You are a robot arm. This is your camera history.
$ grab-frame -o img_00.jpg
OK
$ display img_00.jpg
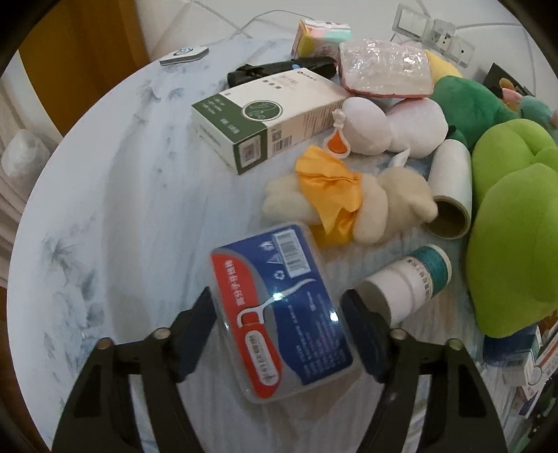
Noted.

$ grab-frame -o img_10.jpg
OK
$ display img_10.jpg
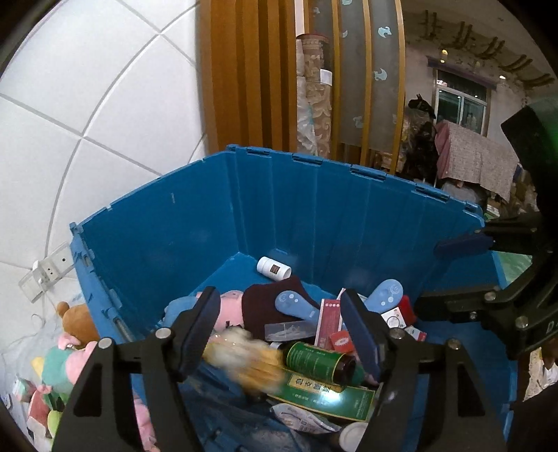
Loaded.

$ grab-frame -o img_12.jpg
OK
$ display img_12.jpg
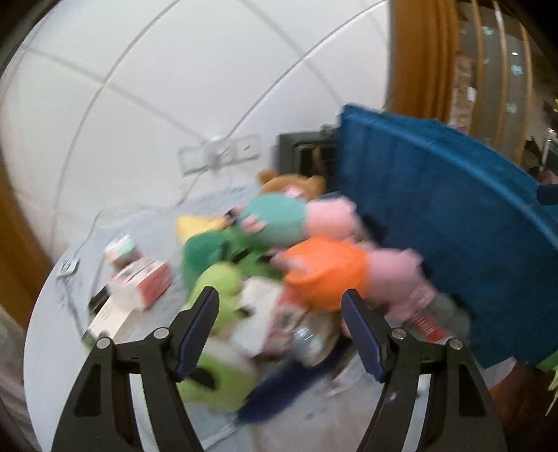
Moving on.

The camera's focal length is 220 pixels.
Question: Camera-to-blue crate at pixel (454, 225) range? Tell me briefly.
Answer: It's roughly 22.4 cm from the lens.

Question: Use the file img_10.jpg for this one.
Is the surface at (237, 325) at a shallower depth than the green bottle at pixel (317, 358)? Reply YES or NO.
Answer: NO

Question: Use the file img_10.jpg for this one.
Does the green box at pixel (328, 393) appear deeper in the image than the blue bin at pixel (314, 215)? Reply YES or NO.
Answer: NO

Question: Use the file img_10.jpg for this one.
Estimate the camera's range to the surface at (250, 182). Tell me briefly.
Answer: 48.8 cm.

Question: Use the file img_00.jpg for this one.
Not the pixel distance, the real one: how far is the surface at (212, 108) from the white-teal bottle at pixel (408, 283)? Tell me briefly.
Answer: About 16.8 cm.

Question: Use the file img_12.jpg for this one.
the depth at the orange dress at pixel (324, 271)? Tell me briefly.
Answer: The depth is 22.6 cm.

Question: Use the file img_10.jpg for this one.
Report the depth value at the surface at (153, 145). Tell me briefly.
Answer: Close to 58.8 cm.

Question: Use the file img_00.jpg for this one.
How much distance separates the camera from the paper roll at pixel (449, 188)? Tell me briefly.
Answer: I'd estimate 10.9 cm.

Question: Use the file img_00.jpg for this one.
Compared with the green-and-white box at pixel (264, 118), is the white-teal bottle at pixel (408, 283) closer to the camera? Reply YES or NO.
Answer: YES

